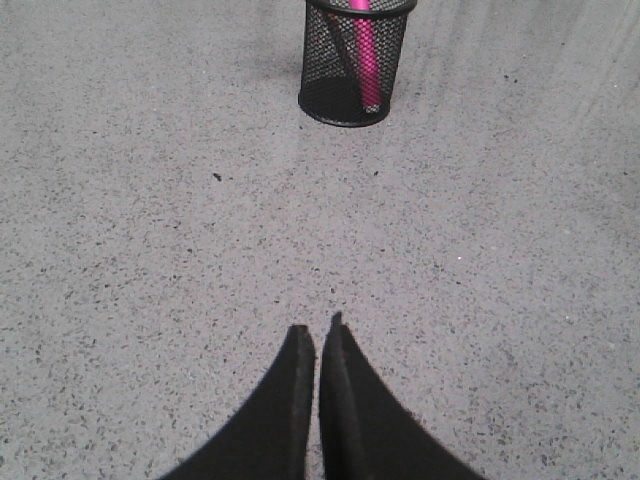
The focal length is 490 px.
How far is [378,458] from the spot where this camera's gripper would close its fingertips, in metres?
0.052

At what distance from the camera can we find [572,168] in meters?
0.388

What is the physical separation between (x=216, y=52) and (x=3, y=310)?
0.316m

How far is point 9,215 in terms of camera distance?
12.11 inches

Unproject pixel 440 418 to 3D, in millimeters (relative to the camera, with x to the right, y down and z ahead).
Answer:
(57, 94, 235)

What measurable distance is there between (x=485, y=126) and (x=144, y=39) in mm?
338

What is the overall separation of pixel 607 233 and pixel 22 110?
44.0cm

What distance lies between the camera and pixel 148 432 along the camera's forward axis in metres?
0.220

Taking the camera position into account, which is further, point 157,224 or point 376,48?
point 376,48

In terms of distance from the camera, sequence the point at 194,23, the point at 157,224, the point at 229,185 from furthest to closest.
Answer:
the point at 194,23 → the point at 229,185 → the point at 157,224

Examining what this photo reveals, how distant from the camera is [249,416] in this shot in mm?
75

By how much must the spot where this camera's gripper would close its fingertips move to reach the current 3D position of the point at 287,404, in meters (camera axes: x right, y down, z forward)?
(-0.005, -0.004, -0.038)

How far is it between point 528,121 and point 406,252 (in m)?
0.207

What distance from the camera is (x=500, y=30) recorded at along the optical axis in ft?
1.885

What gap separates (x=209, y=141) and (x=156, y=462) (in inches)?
9.22

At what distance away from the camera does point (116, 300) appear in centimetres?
26.8

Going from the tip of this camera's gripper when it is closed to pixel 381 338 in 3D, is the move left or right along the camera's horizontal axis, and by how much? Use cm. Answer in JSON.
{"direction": "right", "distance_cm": 3.3}

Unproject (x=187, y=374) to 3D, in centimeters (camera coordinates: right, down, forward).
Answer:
(-6.5, 7.5, 24.1)

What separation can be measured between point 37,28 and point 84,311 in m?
0.364

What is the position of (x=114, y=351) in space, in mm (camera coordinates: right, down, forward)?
(-102, 65, 246)

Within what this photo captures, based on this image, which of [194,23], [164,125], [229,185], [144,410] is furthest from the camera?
[194,23]

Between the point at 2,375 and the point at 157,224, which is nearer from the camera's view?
the point at 2,375

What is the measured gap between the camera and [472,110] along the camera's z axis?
44.1 cm

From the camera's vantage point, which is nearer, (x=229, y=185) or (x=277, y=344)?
(x=277, y=344)

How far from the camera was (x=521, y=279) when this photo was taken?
302 millimetres

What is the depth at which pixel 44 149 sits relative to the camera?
14.00 inches

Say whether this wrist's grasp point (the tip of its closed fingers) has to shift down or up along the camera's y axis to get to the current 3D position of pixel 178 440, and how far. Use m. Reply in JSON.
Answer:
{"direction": "down", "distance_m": 0.064}
